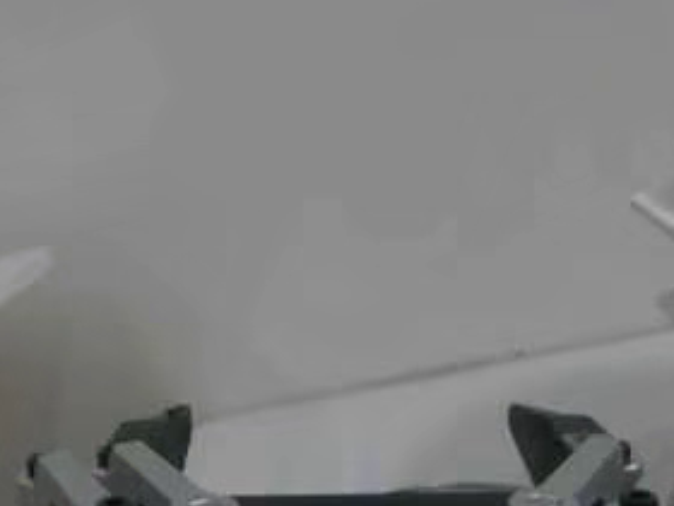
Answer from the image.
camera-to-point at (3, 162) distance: 729 millimetres.
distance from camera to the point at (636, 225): 705 millimetres.
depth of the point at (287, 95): 699 millimetres.
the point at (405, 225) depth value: 718 millimetres.
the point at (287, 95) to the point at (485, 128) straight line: 176 millimetres.
